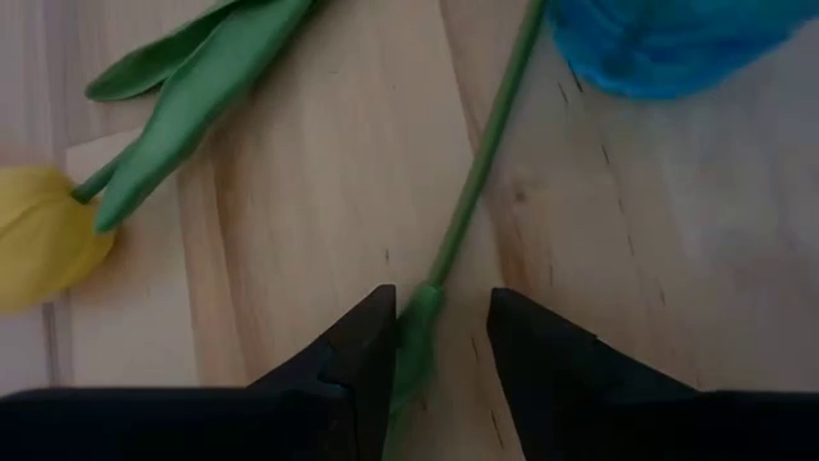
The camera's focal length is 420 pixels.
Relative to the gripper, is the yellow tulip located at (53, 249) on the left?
Yes.

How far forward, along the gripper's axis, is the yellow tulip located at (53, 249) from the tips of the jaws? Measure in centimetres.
1.2

